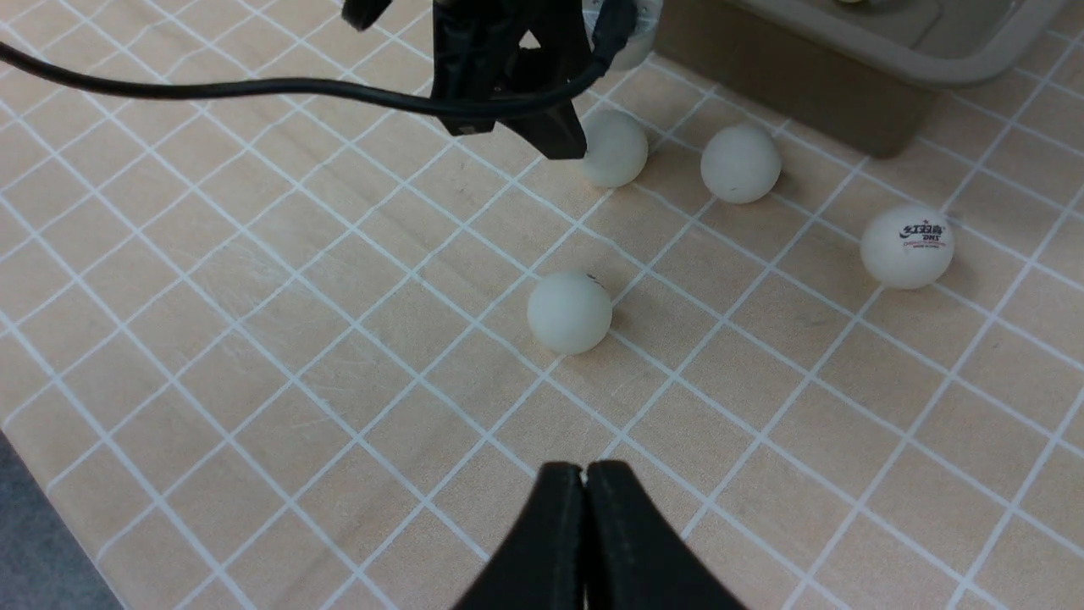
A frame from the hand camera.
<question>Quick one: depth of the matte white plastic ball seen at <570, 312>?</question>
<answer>34.6 cm.</answer>
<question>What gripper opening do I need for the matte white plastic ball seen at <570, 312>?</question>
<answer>3.9 cm.</answer>
